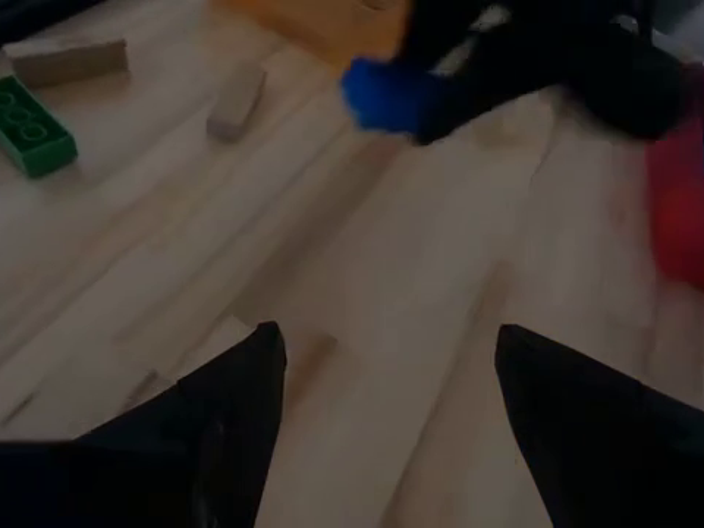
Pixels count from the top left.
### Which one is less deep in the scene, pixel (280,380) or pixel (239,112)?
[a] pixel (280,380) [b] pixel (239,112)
[a]

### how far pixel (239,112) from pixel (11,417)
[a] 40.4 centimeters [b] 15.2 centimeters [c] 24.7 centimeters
[c]

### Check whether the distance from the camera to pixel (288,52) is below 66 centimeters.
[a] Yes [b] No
[a]

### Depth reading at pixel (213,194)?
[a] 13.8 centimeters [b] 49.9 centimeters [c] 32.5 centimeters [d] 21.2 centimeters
[c]

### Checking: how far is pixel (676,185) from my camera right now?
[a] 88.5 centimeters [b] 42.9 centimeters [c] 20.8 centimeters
[b]

